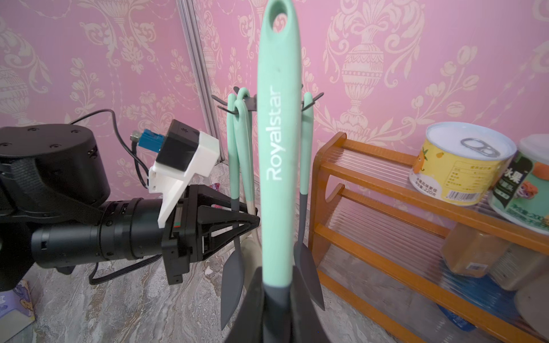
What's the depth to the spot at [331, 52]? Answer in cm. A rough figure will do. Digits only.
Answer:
41
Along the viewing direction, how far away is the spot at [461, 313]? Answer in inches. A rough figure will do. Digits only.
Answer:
10
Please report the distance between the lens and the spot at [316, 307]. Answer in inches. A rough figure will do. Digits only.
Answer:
16
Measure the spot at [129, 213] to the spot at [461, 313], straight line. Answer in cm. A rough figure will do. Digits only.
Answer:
41
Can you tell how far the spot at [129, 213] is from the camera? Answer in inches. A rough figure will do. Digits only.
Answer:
7
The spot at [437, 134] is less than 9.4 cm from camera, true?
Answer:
No
